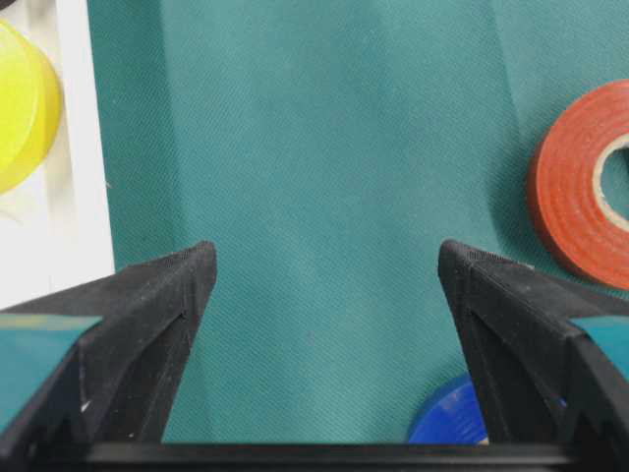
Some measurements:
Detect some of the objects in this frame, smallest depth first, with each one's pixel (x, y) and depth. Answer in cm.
1. red tape roll: [570, 211]; 21.5 cm
2. yellow tape roll: [30, 96]; 23.7 cm
3. white box: [55, 233]; 25.1 cm

